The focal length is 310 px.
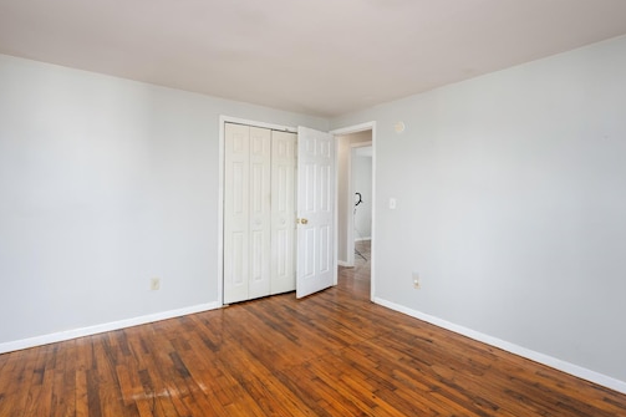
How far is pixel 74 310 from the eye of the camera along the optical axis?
2739mm

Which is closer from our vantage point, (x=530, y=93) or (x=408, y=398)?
(x=408, y=398)

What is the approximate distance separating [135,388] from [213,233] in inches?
65.9

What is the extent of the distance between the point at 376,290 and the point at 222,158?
2400 millimetres

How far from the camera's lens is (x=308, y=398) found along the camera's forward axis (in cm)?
198

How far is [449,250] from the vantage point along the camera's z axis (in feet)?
9.92

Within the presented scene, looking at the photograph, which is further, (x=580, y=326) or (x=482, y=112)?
(x=482, y=112)

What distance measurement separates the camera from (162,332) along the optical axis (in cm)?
288

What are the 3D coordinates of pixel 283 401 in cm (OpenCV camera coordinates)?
(-19, 120, 195)

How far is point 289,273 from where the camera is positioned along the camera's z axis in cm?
410

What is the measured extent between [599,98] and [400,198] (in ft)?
5.95

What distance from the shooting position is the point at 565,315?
2.32 m

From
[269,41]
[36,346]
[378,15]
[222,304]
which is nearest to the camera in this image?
[378,15]

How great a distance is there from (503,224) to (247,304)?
2788mm

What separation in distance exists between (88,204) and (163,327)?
1.34 metres

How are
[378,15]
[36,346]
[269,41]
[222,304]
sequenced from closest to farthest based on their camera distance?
[378,15] < [269,41] < [36,346] < [222,304]

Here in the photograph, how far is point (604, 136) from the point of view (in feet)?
6.94

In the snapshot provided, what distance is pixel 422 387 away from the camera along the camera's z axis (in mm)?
2104

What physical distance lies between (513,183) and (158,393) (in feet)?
10.1

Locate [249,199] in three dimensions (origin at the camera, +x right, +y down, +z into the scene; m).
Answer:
(-0.77, -0.11, 3.71)

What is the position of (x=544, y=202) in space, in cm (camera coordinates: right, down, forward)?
(181, -5, 240)

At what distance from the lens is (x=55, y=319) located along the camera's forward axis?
266 centimetres

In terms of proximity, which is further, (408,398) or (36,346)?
(36,346)
